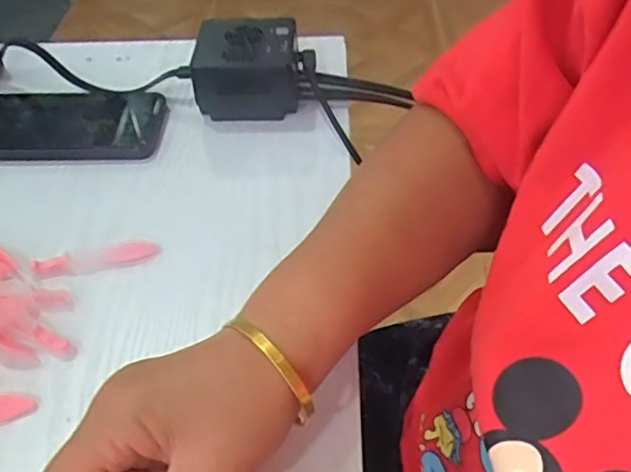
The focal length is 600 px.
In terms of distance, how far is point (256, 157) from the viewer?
17.73 inches

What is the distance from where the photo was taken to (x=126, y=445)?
21.9 cm

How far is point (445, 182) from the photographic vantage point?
322 millimetres

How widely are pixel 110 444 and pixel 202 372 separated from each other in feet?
0.134

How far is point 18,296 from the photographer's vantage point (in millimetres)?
355

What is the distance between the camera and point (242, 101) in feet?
1.536

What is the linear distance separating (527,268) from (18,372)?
26.9 centimetres

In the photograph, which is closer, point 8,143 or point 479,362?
point 479,362

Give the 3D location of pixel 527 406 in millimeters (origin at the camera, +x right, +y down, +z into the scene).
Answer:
(88, 71, 249)

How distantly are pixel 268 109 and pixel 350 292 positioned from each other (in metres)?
0.254

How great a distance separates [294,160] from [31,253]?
0.187 meters

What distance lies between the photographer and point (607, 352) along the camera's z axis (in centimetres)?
22.5

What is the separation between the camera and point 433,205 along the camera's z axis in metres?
0.317

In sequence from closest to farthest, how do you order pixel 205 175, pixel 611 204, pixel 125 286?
pixel 611 204, pixel 125 286, pixel 205 175

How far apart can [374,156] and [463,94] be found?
5.8cm

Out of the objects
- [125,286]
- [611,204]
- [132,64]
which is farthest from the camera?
[132,64]

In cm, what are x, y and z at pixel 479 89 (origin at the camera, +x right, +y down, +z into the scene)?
(8.3, -7.4, 30.6)

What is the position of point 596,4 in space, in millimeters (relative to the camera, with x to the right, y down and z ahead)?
(107, -88, 232)

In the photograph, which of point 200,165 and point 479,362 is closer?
point 479,362

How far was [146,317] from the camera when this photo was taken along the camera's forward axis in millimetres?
354

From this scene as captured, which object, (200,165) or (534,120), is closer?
(534,120)

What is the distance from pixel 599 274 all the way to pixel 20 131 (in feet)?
1.335

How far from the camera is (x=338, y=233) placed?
0.288m
